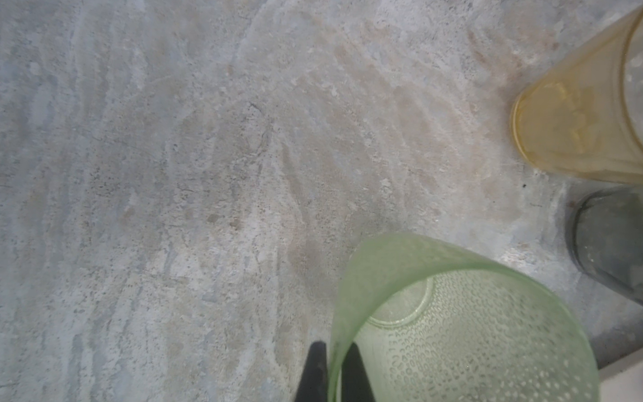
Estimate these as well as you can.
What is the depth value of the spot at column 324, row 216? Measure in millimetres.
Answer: Approx. 183 millimetres.
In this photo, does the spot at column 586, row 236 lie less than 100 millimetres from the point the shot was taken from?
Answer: No.
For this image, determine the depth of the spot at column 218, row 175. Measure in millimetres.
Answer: Approx. 181 millimetres.
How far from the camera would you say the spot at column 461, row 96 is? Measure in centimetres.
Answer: Approx. 18.0 centimetres.
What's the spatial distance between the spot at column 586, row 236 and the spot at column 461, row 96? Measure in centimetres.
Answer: Approx. 10.3 centimetres.
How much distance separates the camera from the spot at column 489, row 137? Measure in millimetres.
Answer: Approx. 181 millimetres.
